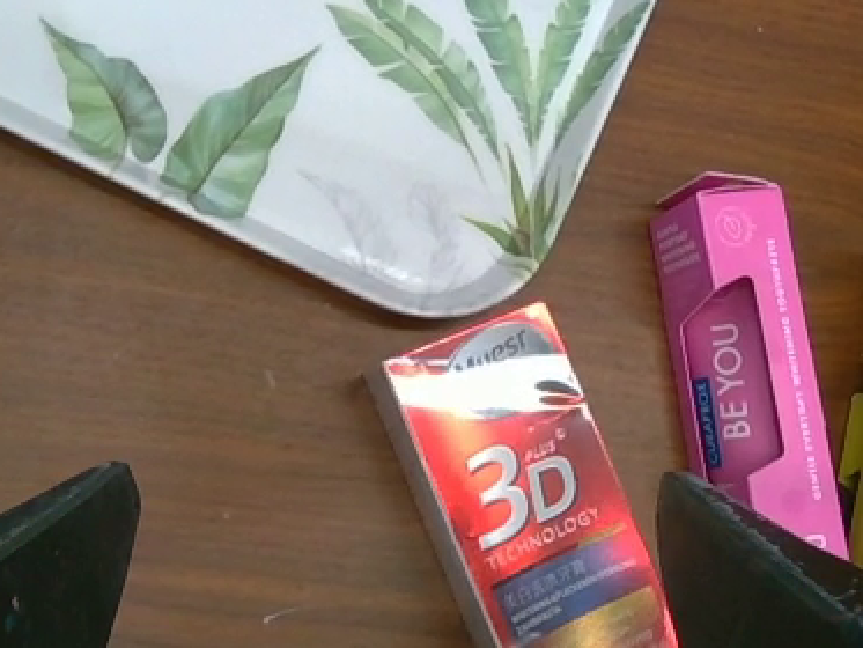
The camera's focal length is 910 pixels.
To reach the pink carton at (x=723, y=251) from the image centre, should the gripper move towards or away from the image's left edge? away from
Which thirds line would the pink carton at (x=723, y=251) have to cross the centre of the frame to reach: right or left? left
